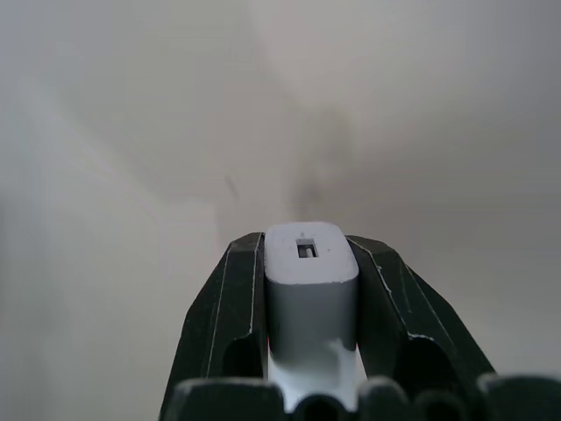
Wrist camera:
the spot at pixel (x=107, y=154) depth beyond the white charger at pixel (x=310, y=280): 2.7 inches
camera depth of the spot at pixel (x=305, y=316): 3.0 inches
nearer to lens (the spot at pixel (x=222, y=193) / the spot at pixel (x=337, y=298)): The spot at pixel (x=337, y=298)
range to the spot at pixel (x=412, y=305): 2.5 inches
